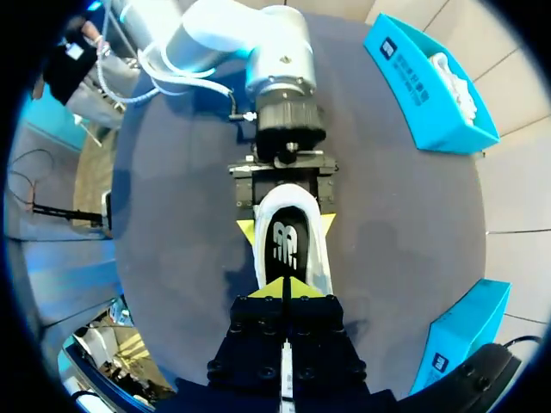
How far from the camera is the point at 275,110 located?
0.138 m

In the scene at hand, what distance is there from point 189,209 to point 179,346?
0.862 ft

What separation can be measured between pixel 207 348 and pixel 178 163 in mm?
326

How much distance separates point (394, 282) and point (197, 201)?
0.360 metres

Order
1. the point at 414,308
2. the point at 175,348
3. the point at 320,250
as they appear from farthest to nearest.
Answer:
the point at 414,308 > the point at 175,348 > the point at 320,250

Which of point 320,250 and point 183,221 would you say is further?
point 183,221

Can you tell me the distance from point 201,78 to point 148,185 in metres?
0.197

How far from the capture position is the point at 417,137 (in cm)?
28.6

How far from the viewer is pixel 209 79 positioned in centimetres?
27.3

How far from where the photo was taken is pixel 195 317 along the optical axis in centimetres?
23.4

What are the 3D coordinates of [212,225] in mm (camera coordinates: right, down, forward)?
(-111, 21, 251)

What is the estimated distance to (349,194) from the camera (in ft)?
0.896

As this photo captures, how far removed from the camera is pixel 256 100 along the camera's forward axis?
180 millimetres

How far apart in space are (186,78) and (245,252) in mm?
265

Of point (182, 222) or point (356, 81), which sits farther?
point (356, 81)

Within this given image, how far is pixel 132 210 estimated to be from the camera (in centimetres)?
23.9

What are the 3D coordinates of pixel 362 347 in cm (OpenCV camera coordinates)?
(14.3, 25.8, 25.2)

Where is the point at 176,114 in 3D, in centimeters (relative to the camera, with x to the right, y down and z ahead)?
(-21.1, -18.7, 26.1)

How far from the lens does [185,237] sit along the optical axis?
246 mm

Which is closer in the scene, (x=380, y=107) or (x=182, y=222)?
(x=182, y=222)

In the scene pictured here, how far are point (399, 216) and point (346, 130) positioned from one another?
7.01 inches

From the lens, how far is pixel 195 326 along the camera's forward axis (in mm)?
232

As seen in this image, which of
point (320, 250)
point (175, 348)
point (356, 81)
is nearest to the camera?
point (320, 250)
